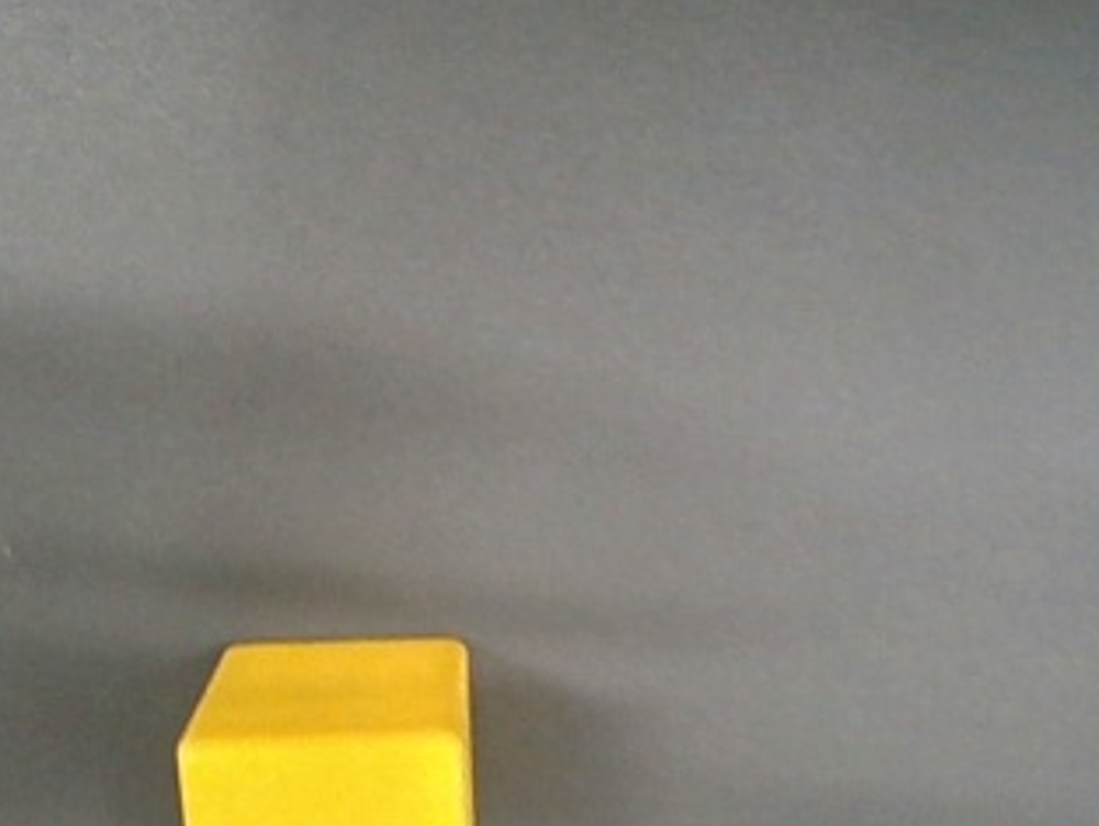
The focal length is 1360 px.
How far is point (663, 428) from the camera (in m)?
0.27
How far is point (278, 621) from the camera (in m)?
0.28
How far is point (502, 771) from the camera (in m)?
0.28
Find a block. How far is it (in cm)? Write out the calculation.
Pixel: (334, 806)
Edges: (185, 820), (475, 811)
Span in the image = sqrt((475 - 185)^2 + (820 - 811)^2) = 290 px
Actual span: about 5.0 cm
Depth = focal length * actual span / span in the image = 1360 * 5.0 / 290 = 23.4 cm
